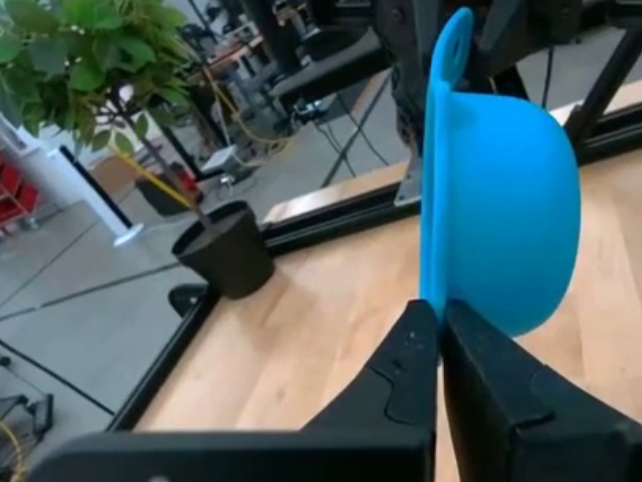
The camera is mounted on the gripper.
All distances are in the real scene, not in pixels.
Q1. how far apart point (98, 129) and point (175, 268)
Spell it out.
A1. three hundred nine centimetres

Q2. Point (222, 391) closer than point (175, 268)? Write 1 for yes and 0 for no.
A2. 1

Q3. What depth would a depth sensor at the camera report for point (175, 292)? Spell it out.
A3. seventy-eight centimetres

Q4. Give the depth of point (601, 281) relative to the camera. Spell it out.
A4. forty centimetres

